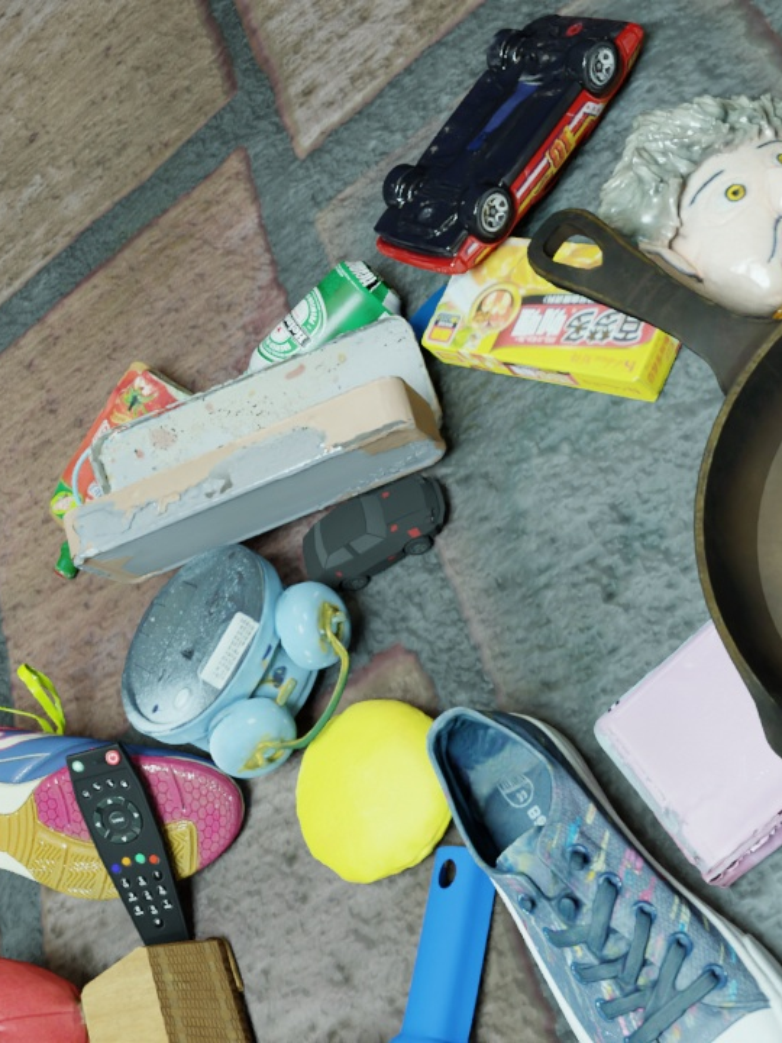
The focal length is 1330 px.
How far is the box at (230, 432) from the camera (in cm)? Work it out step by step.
Opposite edges: (66, 531), (433, 384)
True size: about 22.4 cm
Apparent size = sqrt((433 - 66)^2 + (531 - 384)^2) = 395 px
Distance = focal length * true size / apparent size = 1330 * 22.4 / 395 = 75.4 cm
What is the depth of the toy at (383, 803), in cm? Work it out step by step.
Opposite edges: (372, 699), (372, 883)
True size: about 9.3 cm
Apparent size = 883 - 699 = 184 px
Distance = focal length * true size / apparent size = 1330 * 9.3 / 184 = 67.2 cm
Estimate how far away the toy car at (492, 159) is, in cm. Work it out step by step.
Opposite edges: (594, 18), (404, 263)
True size: about 18.1 cm
Apparent size = sqrt((594 - 404)^2 + (263 - 18)^2) = 310 px
Distance = focal length * true size / apparent size = 1330 * 18.1 / 310 = 77.7 cm
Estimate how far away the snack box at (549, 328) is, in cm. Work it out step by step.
Opposite edges: (430, 301), (678, 348)
True size: about 13.8 cm
Apparent size = sqrt((678 - 430)^2 + (348 - 301)^2) = 252 px
Distance = focal length * true size / apparent size = 1330 * 13.8 / 252 = 72.8 cm
